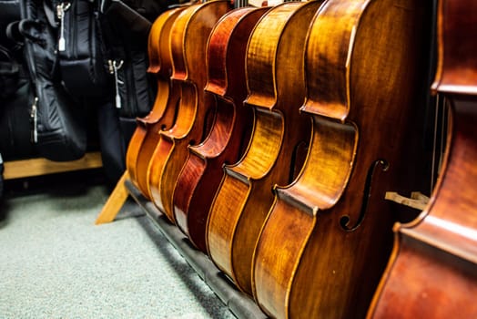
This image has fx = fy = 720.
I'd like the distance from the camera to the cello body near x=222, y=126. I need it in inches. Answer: 92.0 inches
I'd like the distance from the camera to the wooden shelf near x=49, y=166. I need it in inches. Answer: 136.1 inches
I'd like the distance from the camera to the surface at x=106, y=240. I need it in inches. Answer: 116.2 inches
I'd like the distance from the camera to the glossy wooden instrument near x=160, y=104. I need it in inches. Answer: 109.5 inches
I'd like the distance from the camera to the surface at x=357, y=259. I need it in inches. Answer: 72.7 inches
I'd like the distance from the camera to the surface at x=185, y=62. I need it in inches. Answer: 97.9 inches
